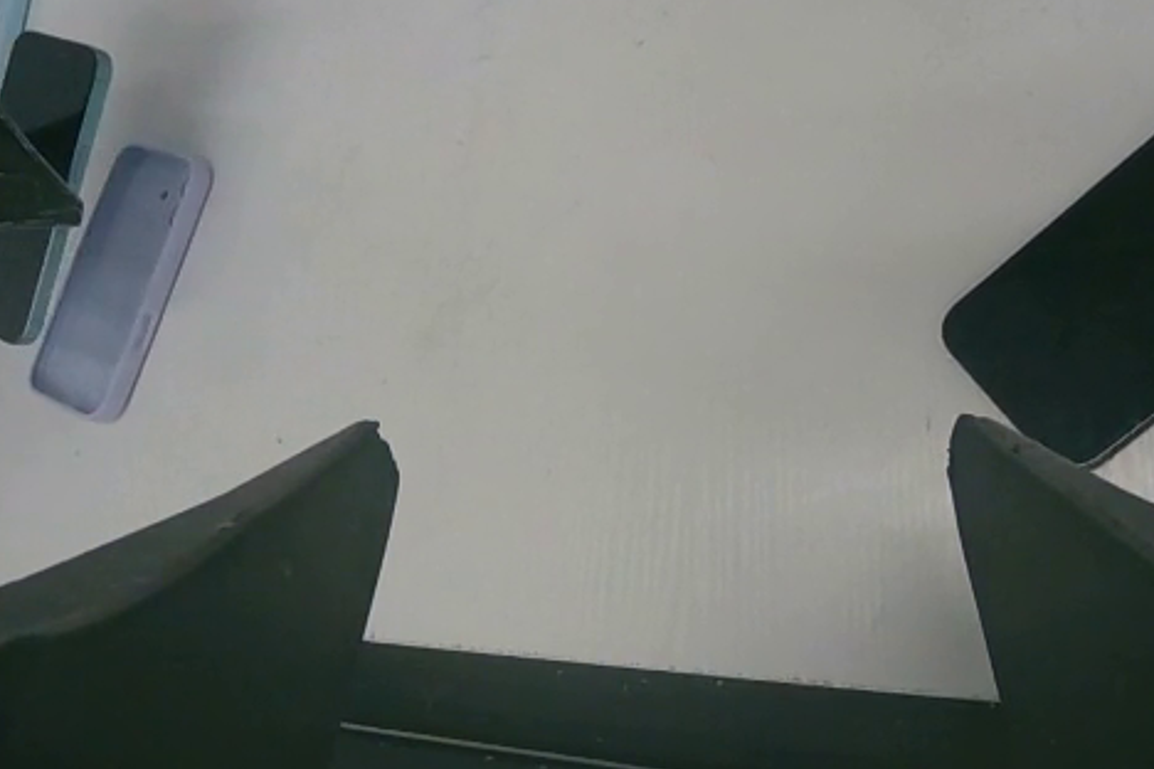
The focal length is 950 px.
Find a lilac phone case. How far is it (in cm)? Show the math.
Pixel: (151, 203)
Edge pixels: (73, 407), (168, 153)
Size in pixels = √((168 − 73)² + (407 − 153)²) = 271 px
Physical size ≈ 15.0 cm
Depth = focal length × physical size / size in pixels = 950 × 15.0 / 271 = 52.6 cm
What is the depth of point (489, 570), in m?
0.39
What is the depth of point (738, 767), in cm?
33.2
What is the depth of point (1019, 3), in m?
0.36
